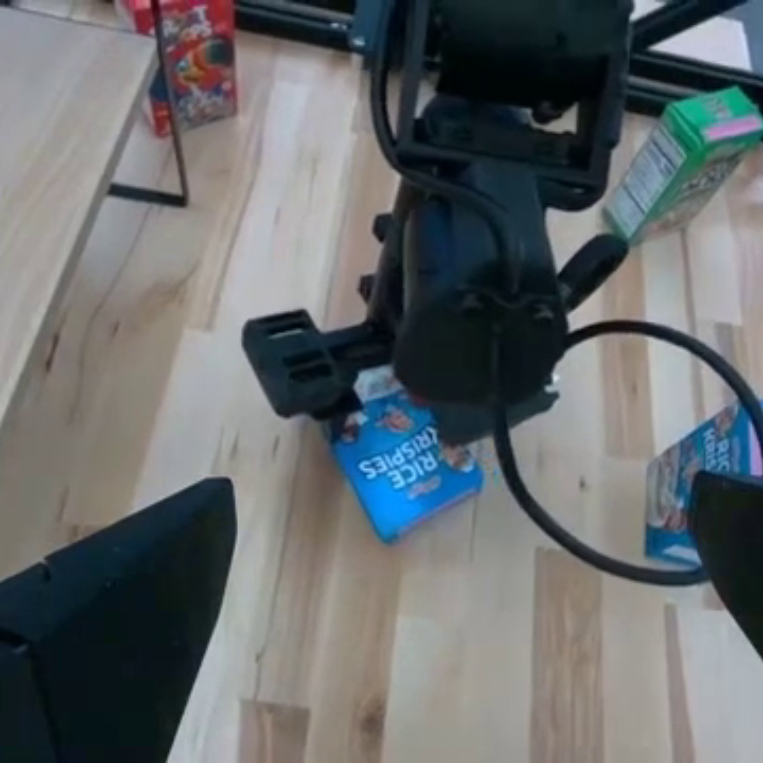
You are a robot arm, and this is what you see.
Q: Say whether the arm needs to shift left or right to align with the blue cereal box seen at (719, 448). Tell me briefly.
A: My answer: right.
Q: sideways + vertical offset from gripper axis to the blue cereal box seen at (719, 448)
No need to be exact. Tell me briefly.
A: You'd move 18 cm right and 12 cm down.
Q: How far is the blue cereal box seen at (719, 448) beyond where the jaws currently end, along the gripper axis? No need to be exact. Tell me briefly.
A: 28 cm ahead.
